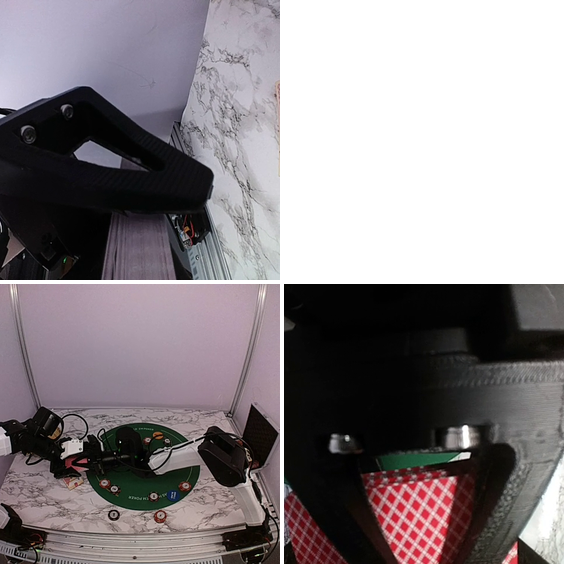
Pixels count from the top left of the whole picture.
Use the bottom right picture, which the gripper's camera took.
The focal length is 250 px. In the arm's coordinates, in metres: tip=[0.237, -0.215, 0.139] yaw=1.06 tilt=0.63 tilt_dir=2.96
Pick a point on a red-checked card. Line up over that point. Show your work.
Red-checked card: pixel (412, 523)
Spot straight below the gripper: (439, 491)
Offset right in the picture ≈ 0.011 m, ignoring height (the point only appears left of the landing spot because of the viewpoint)
Offset up in the picture ≈ 0.019 m, ignoring height (the point only appears below the landing spot because of the viewpoint)
Picture right, in the arm's axes = (cos(yaw), sin(yaw)) = (cos(1.06), sin(1.06)) = (0.489, 0.872)
Picture up, in the arm's axes = (-sin(yaw), cos(yaw)) = (-0.872, 0.489)
Move = offset right × picture right + offset up × picture up = 0.011 × (0.489, 0.872) + 0.019 × (-0.872, 0.489) = (-0.011, 0.019) m
Target = tip + move = (0.237, -0.215) + (-0.011, 0.019) = (0.226, -0.196) m
Length of the move = √((-0.011)² + 0.019²) = 0.022 m
Already lined up (within 0.02 m)? 0.022 ≥ 0.02, so no
